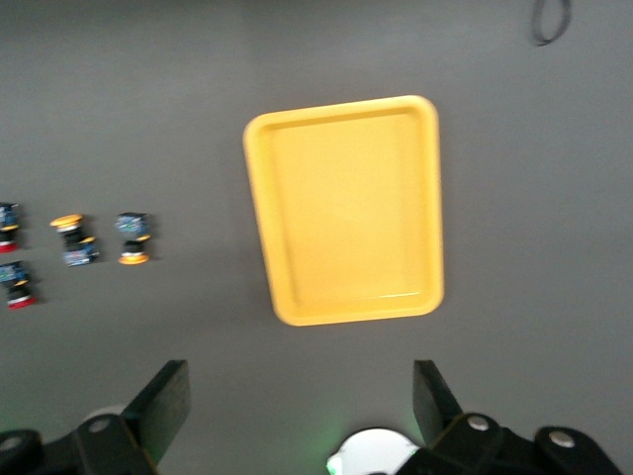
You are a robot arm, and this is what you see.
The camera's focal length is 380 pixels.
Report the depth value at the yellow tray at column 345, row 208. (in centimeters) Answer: 59.1
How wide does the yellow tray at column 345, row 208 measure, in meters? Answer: 0.273
